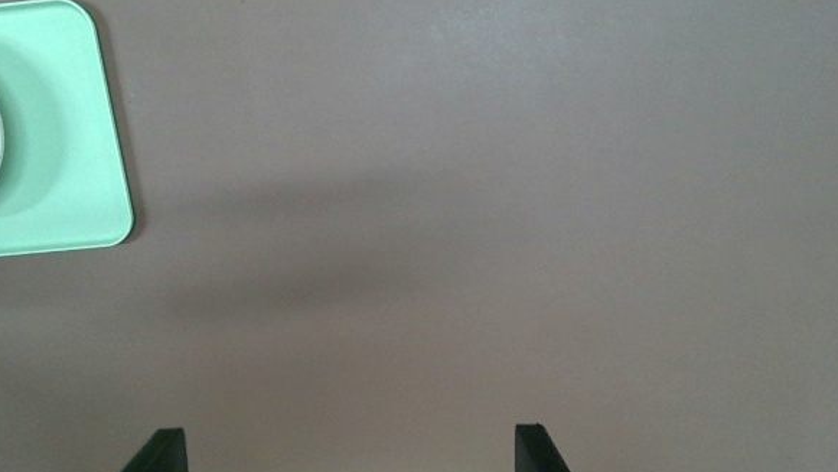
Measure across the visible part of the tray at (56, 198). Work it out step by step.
Real size ≈ 27.0 cm
Opposite edges: (7, 5), (29, 252)
Apparent size = √((29 - 7)² + (252 - 5)²) = 248 px
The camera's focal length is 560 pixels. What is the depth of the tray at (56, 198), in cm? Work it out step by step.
Distance = focal length × real size / apparent size = 560 × 27.0 / 248 = 61.0 cm
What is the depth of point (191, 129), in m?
0.60
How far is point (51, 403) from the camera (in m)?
0.70
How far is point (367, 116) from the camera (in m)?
0.59
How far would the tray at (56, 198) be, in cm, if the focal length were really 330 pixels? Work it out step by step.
Distance = focal length × real size / apparent size = 330 × 27.0 / 248 = 35.9 cm
